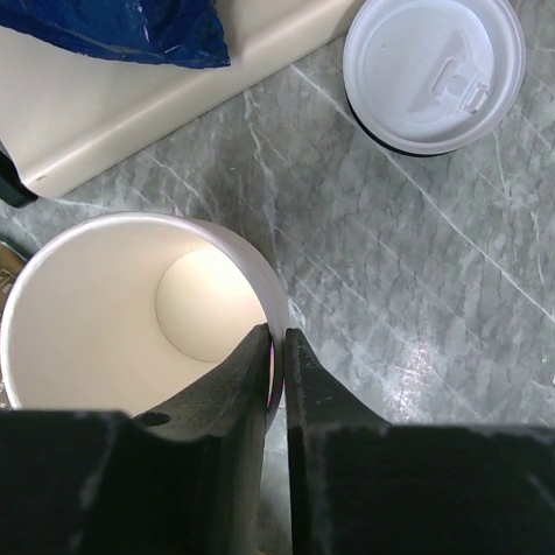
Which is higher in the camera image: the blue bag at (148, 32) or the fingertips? the blue bag at (148, 32)
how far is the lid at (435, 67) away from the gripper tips 187 mm
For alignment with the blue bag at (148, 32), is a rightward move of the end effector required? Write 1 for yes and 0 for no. 0
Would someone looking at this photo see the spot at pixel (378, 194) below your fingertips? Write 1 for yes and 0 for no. 0
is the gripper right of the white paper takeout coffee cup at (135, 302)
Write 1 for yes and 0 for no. 1
